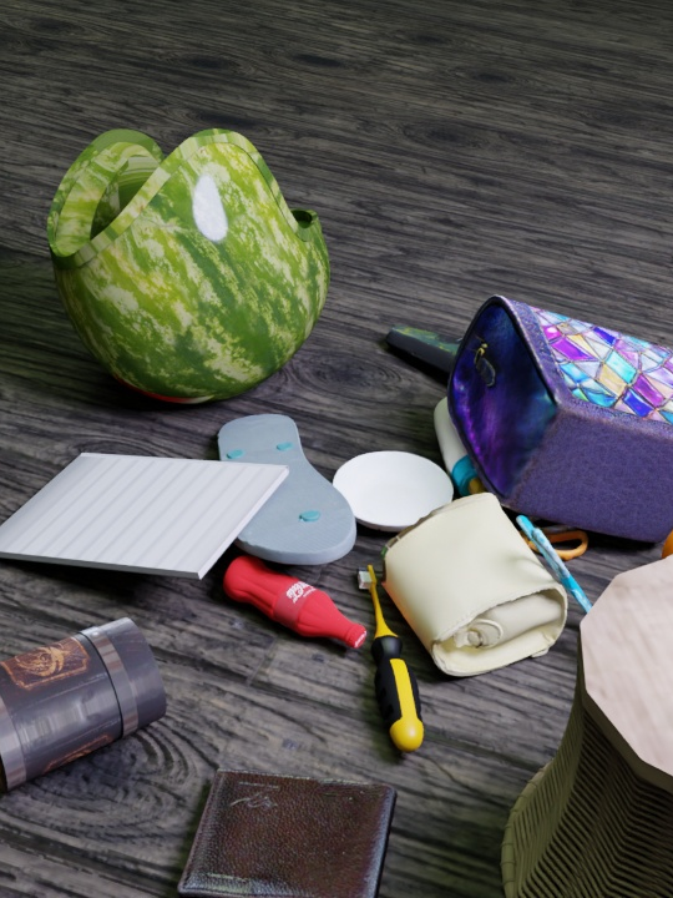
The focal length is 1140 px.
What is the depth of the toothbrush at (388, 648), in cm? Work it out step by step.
Edges: (366, 568), (411, 752)
Actual size across the view ≈ 14.2 cm
Apparent size = sqrt((411 - 366)^2 + (752 - 568)^2) = 189 px
Depth = focal length * actual size / apparent size = 1140 * 14.2 / 189 = 85.7 cm
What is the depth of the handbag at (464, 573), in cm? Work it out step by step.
Edges: (438, 509), (538, 657)
Actual size across the view ≈ 13.8 cm
Apparent size = sqrt((538 - 438)^2 + (657 - 509)^2) = 179 px
Depth = focal length * actual size / apparent size = 1140 * 13.8 / 179 = 87.9 cm
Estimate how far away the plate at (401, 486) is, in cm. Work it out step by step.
Edges: (333, 486), (453, 487)
Actual size across the view ≈ 10.5 cm
Apparent size = sqrt((453 - 333)^2 + (487 - 486)^2) = 120 px
Depth = focal length * actual size / apparent size = 1140 * 10.5 / 120 = 99.8 cm
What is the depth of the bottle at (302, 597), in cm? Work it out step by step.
Edges: (225, 570), (364, 642)
Actual size across the view ≈ 12.0 cm
Apparent size = sqrt((364 - 225)^2 + (642 - 570)^2) = 157 px
Depth = focal length * actual size / apparent size = 1140 * 12.0 / 157 = 87.1 cm
